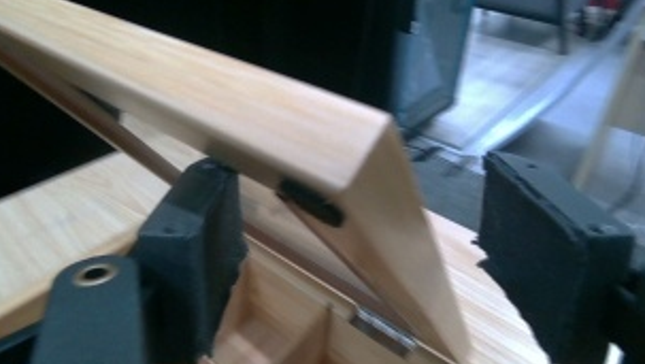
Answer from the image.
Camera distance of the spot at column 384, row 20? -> 1.38m
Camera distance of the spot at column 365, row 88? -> 1.53m
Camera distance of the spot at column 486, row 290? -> 0.39m
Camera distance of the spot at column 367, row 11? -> 1.31m
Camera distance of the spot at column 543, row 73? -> 2.58m
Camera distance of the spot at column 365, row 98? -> 1.55m
